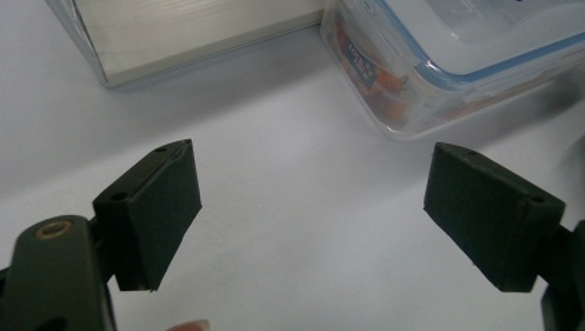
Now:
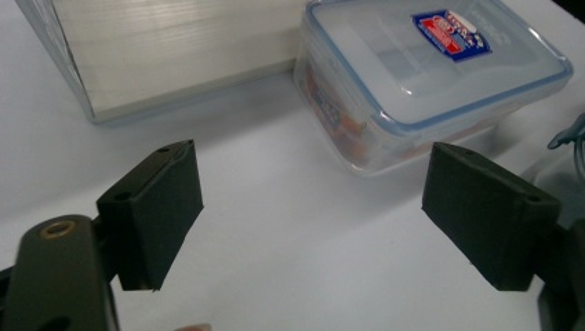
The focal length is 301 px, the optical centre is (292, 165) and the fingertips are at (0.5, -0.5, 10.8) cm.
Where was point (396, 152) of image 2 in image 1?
[442, 110]
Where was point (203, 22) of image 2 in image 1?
out of view
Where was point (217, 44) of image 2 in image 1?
out of view
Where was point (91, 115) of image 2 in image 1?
[104, 79]
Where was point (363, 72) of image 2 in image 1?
[406, 16]
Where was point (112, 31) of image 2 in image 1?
out of view
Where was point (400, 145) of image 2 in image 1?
[448, 102]
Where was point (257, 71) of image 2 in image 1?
[280, 25]
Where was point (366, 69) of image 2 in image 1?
[409, 13]
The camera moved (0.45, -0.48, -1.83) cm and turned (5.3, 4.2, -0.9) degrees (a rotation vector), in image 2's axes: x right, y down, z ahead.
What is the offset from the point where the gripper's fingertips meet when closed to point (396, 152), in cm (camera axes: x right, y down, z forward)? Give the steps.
Match in image 1: (442, 110)
Lens distortion: small
With the camera's turn undone = (442, 110) rotated by (-5.3, -4.2, 0.9) degrees = (414, 142)
Disparity in x = 414 − 396 = 18 px
Pixels from centre = 414 − 292 = 122 px
Depth = (focal length × move right − pixels from centre × move ahead) / disparity = (301 × 0.45 − 122 × (-1.83)) / 18 = (135.45 − (-223.26)) / 18 = 358.71 / 18 = 19.9 cm
Right of the camera = (x − centre x) × depth / focal length = (396 − 292) × 19.9 / 301 = 6.9 cm
Down from the camera = (y − centre y) × depth / focal length = (152 − 165) × 19.9 / 301 = -0.9 cm
Offset = (right, down, depth) − fingertips = (6.9, -0.9, 19.9) − (0.5, -0.5, 10.8) = (6.4, -0.4, 9.1) cm
Is that point where the fingertips would close? no
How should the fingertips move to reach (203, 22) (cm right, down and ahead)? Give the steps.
Match in image 1: out of view, so can't triangulate
Depth by eye ≈ 25.3 cm
Right of the camera = (x − centre x) × depth / focal length = (203 − 292) × 25.3 / 301 = -7.5 cm
Down from the camera = (y − centre y) × depth / focal length = (22 − 165) × 25.3 / 301 = -12.0 cm
Offset = (right, down, depth) − fingertips = (-7.5, -12.0, 25.3) − (0.5, -0.5, 10.8) = (-8.0, -11.5, 14.5) cm
Is that point where the fingertips would close? no
